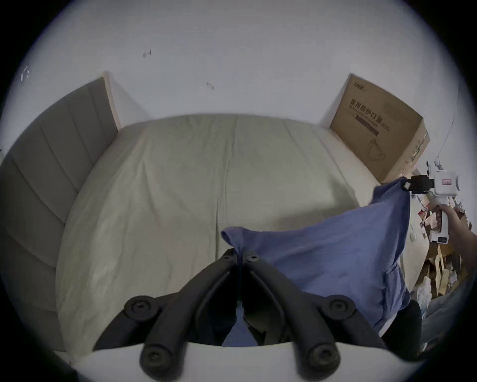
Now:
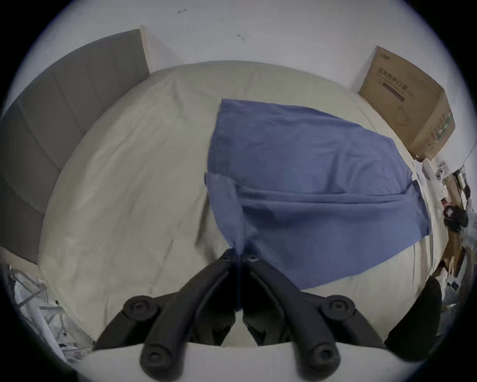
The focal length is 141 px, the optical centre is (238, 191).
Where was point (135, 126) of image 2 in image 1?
[124, 252]
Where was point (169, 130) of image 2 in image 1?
[162, 270]
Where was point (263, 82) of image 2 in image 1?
[236, 166]
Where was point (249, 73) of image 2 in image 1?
[221, 147]
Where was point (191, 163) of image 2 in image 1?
hidden
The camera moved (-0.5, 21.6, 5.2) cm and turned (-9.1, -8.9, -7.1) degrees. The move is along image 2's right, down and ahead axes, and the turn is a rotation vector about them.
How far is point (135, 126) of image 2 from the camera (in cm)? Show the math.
Same point in image 1: (124, 252)
Lens distortion: too large to triangulate
Estimated depth ≈ 24.3 cm
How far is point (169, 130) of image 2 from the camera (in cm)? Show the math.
Same point in image 1: (162, 270)
Lens distortion: too large to triangulate
Estimated depth ≈ 22.8 cm
